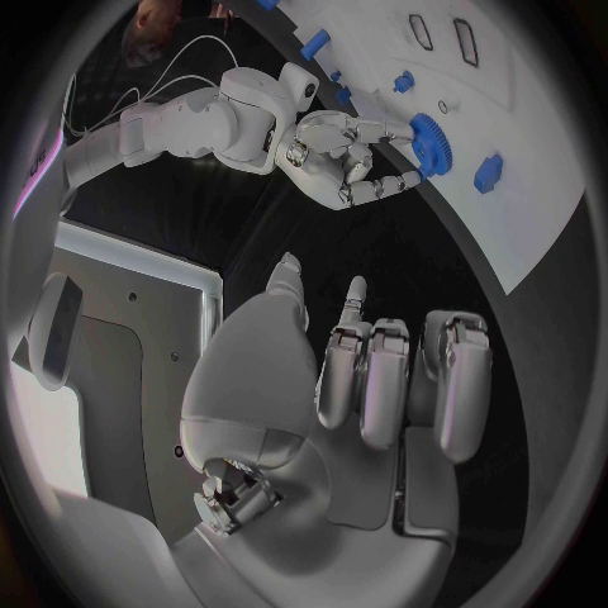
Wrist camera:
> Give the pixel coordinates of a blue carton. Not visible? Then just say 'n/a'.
n/a
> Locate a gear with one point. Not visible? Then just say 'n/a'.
column 427, row 142
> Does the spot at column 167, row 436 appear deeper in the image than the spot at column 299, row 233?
Yes
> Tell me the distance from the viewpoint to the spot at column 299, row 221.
777 millimeters
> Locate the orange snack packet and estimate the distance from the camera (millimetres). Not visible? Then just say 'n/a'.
n/a
